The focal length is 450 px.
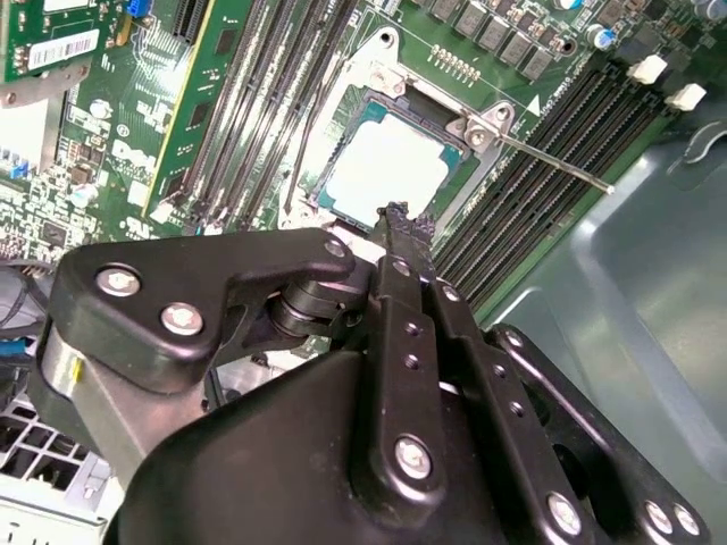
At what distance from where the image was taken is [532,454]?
0.074 meters

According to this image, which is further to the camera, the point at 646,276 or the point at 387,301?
the point at 646,276

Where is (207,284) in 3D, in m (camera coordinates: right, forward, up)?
(-0.028, 0.081, -0.003)

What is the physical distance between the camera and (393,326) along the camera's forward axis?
90 millimetres

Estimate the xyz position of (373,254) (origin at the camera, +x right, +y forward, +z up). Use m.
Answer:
(0.003, 0.136, 0.005)

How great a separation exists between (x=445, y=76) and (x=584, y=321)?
4.53 inches

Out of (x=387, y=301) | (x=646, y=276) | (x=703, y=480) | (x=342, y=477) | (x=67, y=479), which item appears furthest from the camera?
(x=67, y=479)

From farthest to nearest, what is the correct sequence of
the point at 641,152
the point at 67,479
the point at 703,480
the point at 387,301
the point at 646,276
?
1. the point at 67,479
2. the point at 641,152
3. the point at 646,276
4. the point at 703,480
5. the point at 387,301

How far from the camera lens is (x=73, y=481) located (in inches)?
9.25

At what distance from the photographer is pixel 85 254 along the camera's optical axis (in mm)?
72

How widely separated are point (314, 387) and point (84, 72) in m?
0.153

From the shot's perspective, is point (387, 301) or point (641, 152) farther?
point (641, 152)

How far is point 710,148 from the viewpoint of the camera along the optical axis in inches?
6.63

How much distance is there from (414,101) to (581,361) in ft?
0.406

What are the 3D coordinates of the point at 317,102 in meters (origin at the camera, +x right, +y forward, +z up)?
(-0.018, 0.185, 0.069)

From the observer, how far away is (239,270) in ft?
0.291

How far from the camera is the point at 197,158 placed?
0.196m

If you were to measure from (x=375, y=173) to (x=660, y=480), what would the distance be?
14.5 cm

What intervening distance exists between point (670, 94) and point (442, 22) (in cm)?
8.9

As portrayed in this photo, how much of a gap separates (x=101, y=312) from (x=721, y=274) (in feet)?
0.565

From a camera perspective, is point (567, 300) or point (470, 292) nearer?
point (567, 300)

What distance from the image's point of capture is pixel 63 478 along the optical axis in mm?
234

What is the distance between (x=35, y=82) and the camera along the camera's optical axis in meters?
0.134
